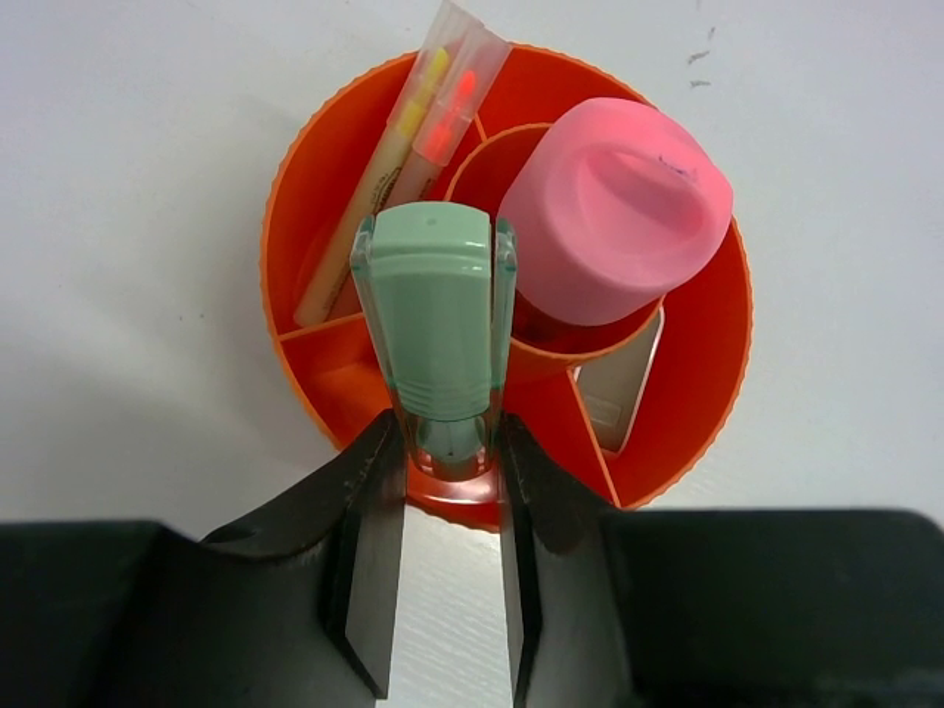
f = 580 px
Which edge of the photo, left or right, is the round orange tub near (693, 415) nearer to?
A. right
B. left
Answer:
A. right
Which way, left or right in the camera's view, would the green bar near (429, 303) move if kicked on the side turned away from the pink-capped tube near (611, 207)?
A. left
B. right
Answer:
B. right
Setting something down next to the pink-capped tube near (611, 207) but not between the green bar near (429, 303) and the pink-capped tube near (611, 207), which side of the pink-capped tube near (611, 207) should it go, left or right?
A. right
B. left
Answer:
A. right
